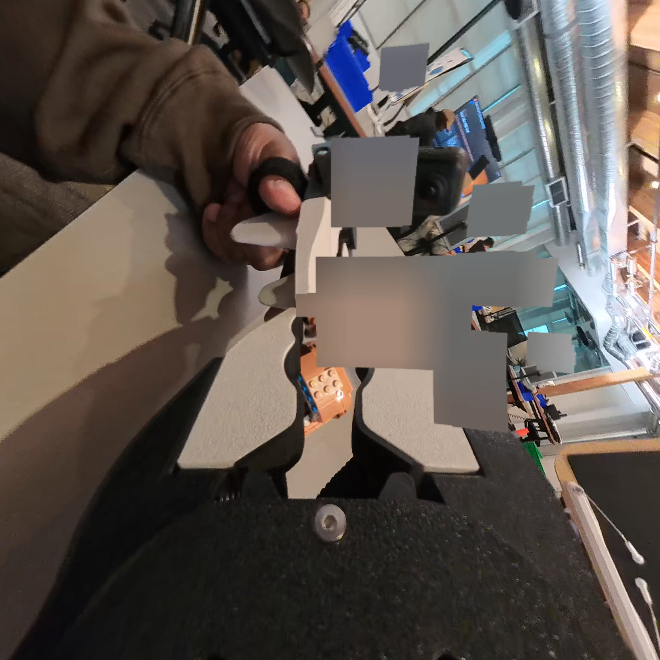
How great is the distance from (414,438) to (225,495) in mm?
46

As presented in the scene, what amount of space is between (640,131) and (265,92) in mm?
5756

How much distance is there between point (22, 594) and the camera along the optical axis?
0.103m

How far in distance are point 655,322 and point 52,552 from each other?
6787 mm

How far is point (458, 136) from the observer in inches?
185.02

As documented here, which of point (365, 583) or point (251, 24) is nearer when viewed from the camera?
point (365, 583)

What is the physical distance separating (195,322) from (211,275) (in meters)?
0.047

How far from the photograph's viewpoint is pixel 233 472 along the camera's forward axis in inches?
2.45

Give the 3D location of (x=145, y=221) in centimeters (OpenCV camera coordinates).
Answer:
(-13.1, -7.6, 19.6)

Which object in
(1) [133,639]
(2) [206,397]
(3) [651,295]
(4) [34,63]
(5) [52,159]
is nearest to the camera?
(1) [133,639]

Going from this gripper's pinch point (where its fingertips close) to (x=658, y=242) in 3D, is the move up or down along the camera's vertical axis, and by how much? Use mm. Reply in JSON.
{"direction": "up", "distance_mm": 1231}

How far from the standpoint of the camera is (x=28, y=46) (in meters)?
0.153

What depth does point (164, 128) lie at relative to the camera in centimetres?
18.1

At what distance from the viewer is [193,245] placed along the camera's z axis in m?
0.220

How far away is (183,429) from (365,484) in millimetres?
217

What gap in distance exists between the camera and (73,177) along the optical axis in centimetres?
19.3

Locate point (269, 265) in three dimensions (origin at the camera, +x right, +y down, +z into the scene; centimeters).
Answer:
(-4.6, -4.9, 20.9)

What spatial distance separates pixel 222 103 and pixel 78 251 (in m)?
0.131

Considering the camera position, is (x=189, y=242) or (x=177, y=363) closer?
(x=177, y=363)

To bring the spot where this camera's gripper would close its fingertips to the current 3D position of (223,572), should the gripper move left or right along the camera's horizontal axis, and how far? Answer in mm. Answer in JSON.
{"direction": "left", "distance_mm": 16}

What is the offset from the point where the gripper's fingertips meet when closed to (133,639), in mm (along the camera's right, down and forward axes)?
(-26, 51, -107)

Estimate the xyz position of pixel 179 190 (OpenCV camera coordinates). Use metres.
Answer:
(-0.119, -0.110, 0.219)

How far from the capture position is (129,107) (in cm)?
17.3

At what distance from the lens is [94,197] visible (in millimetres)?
940

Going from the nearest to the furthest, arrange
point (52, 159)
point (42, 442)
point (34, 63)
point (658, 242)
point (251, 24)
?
point (42, 442) → point (34, 63) → point (52, 159) → point (251, 24) → point (658, 242)

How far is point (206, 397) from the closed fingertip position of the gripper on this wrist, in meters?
0.079

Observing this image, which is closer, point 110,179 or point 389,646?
point 389,646
